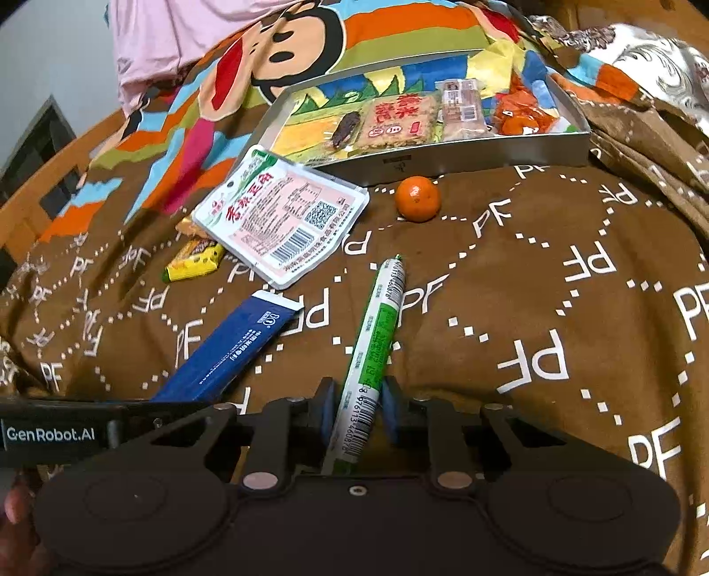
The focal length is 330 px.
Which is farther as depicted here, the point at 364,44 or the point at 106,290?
the point at 364,44

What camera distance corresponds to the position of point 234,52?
1.516 feet

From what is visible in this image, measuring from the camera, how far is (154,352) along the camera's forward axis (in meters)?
0.20

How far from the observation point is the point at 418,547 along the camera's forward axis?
4.1 centimetres

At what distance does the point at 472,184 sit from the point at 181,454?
24.8cm

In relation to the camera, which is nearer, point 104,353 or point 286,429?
point 286,429

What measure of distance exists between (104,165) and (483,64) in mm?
673

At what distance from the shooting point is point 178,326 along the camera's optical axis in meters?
0.22

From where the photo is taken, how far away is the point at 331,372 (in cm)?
16.8

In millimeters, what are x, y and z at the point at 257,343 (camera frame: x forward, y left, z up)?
(183, 58, -21)

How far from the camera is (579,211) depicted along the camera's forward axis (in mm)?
168

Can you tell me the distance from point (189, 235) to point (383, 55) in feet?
1.29

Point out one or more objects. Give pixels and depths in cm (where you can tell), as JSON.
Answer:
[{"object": "colourful cartoon quilt", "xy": [289, 49], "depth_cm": 44.7}, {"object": "metal tray", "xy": [488, 156], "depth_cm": 22.9}, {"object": "patterned cloth", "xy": [656, 58]}, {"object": "yellow snack bar", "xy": [196, 262], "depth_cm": 25.0}, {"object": "small orange", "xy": [417, 198], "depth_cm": 22.5}]

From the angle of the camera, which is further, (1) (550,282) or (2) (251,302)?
(2) (251,302)

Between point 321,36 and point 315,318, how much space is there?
1.769 ft

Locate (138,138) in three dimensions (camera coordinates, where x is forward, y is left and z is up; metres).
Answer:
(0.535, 0.481, 0.366)

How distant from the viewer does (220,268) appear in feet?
0.81

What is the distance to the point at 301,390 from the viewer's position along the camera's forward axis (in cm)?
16.5
